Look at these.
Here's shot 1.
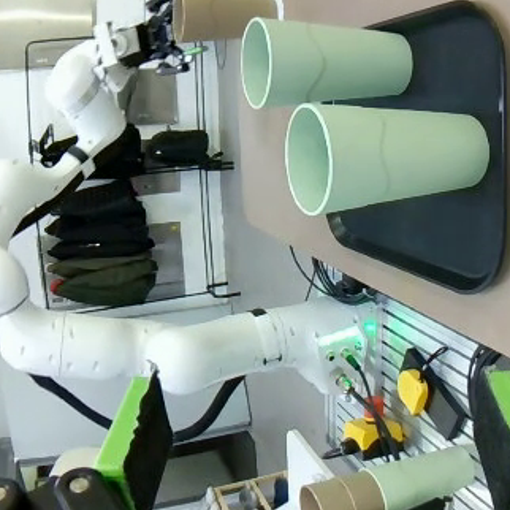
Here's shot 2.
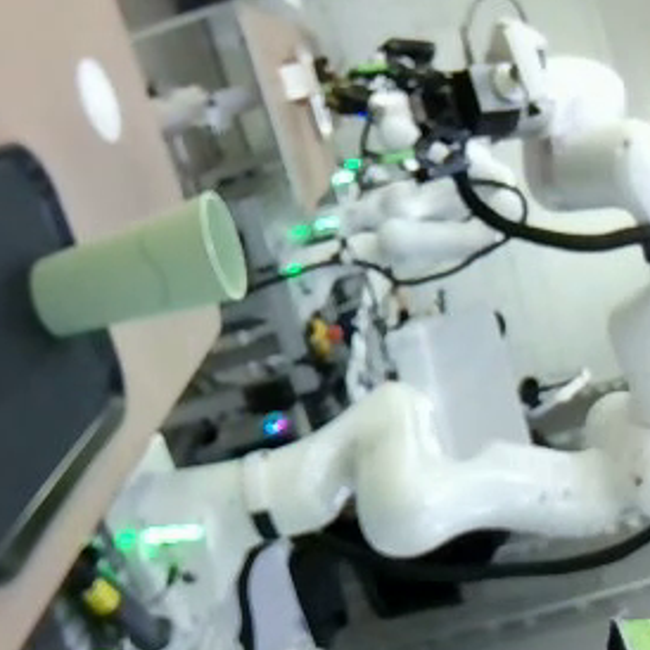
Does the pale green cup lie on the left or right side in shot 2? Left.
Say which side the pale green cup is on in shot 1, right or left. Right.
